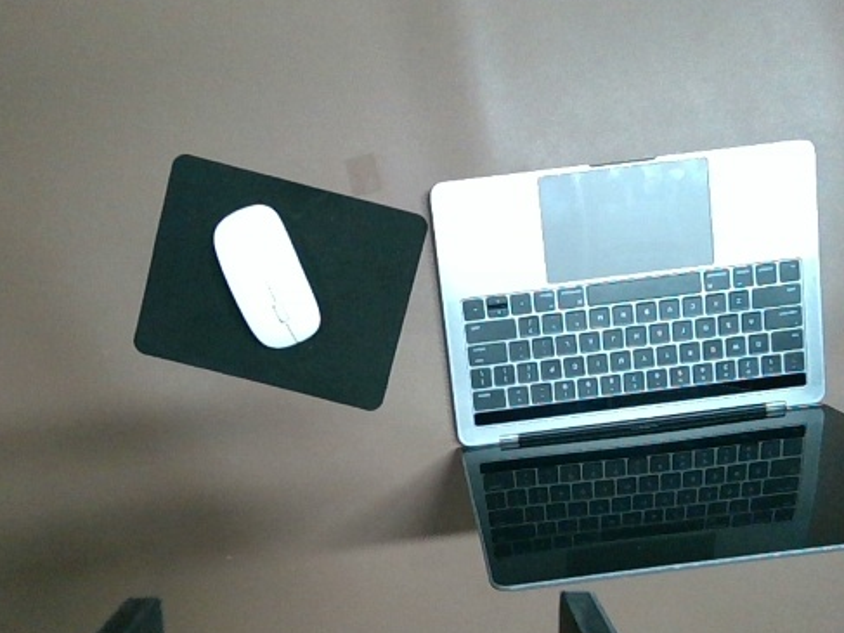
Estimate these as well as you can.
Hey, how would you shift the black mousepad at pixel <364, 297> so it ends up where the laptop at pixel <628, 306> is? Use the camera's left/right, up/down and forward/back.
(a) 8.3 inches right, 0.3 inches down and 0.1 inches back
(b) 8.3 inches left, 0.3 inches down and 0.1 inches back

(a) 8.3 inches right, 0.3 inches down and 0.1 inches back

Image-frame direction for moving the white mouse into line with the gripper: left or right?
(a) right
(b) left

(a) right

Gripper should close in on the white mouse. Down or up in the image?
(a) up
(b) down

(a) up

